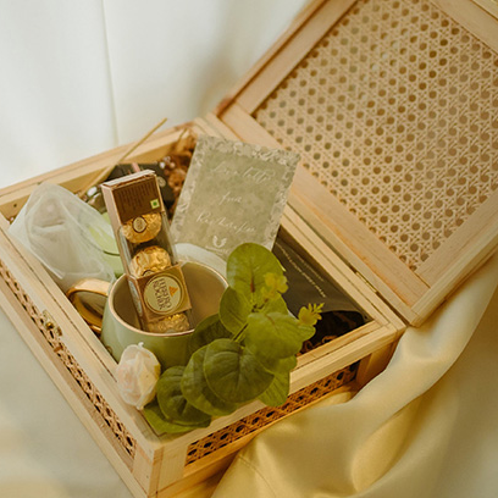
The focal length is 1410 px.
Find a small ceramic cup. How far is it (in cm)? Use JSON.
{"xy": [125, 316], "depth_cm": 100.3}
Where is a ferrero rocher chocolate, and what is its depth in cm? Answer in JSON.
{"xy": [147, 252], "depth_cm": 98.7}
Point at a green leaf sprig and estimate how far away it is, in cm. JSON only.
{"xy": [236, 349], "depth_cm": 92.7}
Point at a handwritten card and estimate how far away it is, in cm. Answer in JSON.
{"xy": [233, 194], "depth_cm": 109.6}
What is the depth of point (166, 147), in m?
1.191
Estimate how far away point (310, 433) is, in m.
1.015
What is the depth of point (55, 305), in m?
1.038
